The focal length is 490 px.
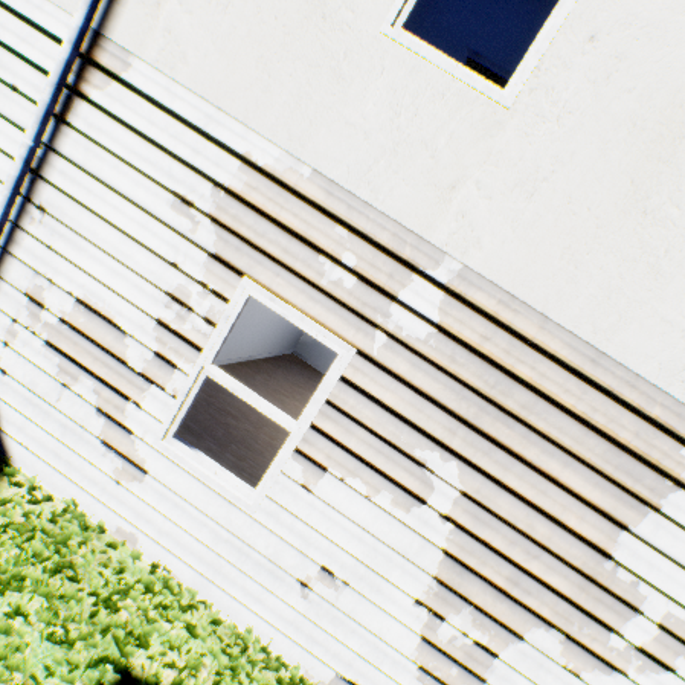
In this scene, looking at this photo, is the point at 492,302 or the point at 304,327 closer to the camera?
the point at 492,302

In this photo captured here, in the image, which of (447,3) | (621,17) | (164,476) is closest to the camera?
(621,17)

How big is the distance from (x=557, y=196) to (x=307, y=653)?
158 inches

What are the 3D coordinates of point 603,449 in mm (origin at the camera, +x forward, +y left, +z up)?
(3306, -1845, -763)

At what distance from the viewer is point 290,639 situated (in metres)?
3.87

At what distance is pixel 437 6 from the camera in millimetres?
5910

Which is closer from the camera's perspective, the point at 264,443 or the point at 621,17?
the point at 621,17

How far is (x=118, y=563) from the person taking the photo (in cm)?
393

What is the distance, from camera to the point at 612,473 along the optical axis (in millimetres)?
3295

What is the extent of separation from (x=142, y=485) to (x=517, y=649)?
331 centimetres

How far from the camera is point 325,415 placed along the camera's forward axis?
374 cm

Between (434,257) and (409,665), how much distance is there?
320 centimetres

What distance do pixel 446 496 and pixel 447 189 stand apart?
2.22 metres

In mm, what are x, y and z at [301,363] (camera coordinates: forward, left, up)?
(13670, 1127, -661)

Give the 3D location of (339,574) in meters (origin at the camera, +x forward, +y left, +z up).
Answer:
(3.76, 0.02, -1.88)

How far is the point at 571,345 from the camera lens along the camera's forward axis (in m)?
3.34

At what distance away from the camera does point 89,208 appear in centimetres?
412

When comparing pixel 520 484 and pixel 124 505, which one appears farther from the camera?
pixel 124 505

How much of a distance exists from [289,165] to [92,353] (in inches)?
87.4

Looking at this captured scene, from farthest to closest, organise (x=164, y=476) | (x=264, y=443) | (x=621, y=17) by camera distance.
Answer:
(x=264, y=443) → (x=164, y=476) → (x=621, y=17)

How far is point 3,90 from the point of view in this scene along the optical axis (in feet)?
13.9

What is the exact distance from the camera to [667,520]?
3.22m

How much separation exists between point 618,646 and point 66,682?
3.76 meters
